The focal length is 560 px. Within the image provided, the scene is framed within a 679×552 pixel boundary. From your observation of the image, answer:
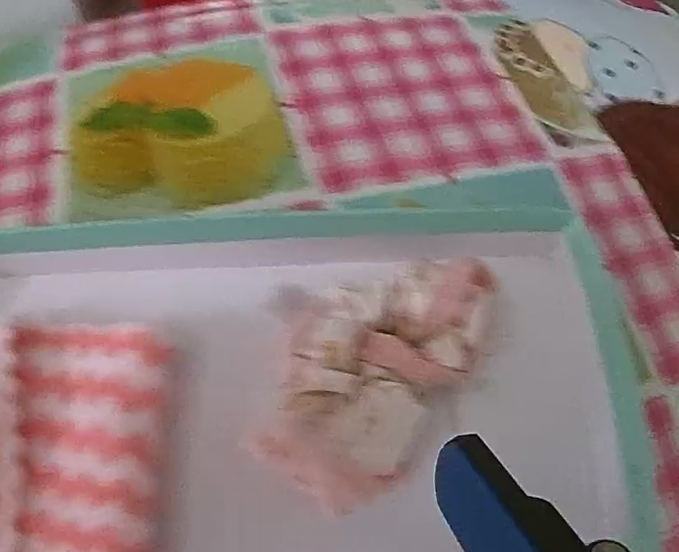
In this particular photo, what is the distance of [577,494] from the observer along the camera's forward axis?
184 millimetres

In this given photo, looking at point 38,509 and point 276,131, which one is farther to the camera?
point 276,131

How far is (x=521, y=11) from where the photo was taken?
1.088ft

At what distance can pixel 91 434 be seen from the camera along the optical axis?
0.17 m

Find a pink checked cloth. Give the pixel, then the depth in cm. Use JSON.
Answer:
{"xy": [87, 506], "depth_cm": 15.3}

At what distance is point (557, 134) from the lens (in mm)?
275

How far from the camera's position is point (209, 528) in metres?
0.17

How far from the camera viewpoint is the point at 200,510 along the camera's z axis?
171 mm

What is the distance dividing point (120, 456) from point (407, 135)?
194 mm

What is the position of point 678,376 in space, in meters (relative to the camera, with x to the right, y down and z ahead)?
(0.153, 0.042, 0.209)

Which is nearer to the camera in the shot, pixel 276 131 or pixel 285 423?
pixel 285 423

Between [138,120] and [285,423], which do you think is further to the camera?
[138,120]

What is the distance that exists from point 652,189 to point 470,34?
140 mm

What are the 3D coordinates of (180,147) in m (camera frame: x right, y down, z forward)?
(-0.075, -0.062, 0.253)

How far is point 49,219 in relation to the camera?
22.9cm

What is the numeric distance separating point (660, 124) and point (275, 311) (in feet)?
0.83

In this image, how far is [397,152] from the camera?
260 mm

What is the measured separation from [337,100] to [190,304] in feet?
0.43

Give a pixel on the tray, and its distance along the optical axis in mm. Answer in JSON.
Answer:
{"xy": [594, 273], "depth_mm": 205}
